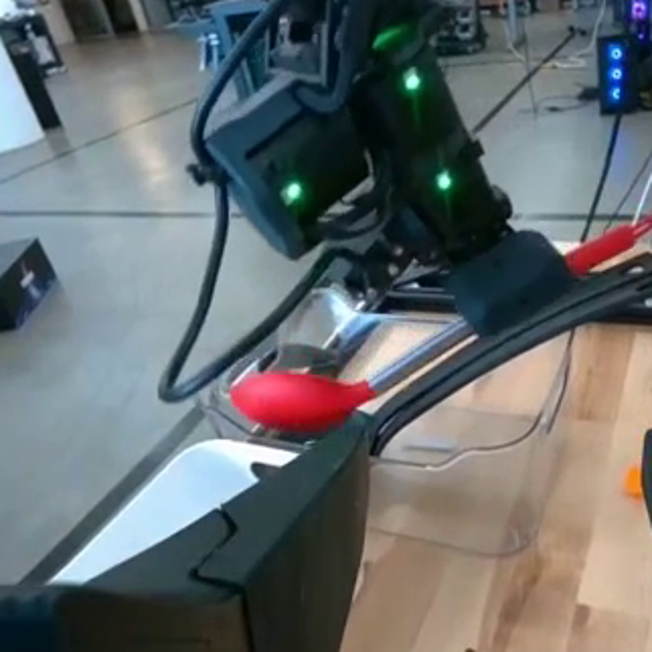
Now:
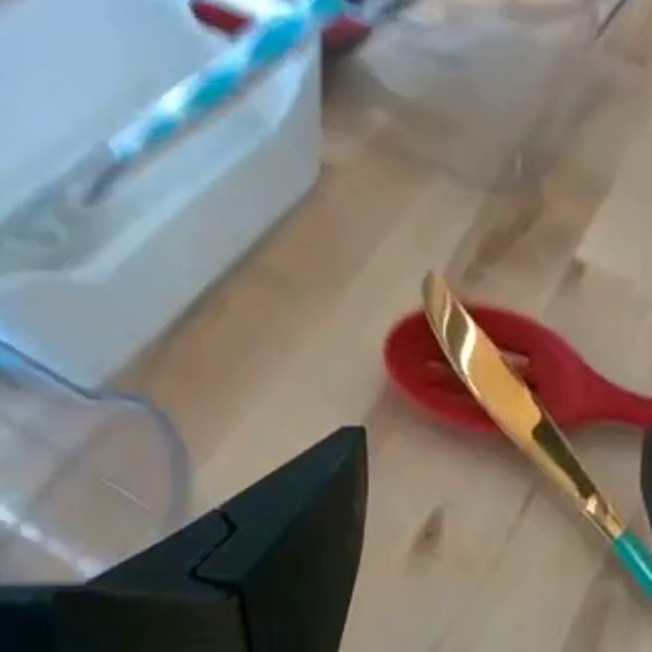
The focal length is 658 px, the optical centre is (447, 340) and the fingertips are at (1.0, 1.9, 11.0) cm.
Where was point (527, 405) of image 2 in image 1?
out of view
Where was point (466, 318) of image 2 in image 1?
out of view
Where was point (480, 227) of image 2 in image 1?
[498, 594]
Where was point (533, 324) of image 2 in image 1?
out of view
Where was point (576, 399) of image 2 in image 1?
out of view
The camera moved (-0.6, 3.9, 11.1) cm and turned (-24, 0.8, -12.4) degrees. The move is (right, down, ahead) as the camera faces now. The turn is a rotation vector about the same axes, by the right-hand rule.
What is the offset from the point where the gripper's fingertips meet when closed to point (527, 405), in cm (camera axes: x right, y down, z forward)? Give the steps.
Match in image 1: out of view, so can't triangulate
Depth by eye ≈ 25.8 cm
Right of the camera = (x - centre x) · depth / focal length = (527 - 447) · 25.8 / 658 = 3.1 cm
Down from the camera = (y - centre y) · depth / focal length = (405 - 340) · 25.8 / 658 = 2.5 cm
From the fingertips = (right, down, depth) - fingertips = (3.1, 2.5, 25.8) - (1.0, 1.9, 11.0) = (2.1, 0.6, 14.8) cm
Between the fingers? no
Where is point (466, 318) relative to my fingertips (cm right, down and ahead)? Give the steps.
Match in image 1: out of view, so can't triangulate
Depth by eye ≈ 27.3 cm
Right of the camera = (x - centre x) · depth / focal length = (466 - 447) · 27.3 / 658 = 0.8 cm
Down from the camera = (y - centre y) · depth / focal length = (318 - 340) · 27.3 / 658 = -0.9 cm
From the fingertips = (right, down, depth) - fingertips = (0.8, -0.9, 27.3) - (1.0, 1.9, 11.0) = (-0.2, -2.8, 16.3) cm
Between the fingers? no
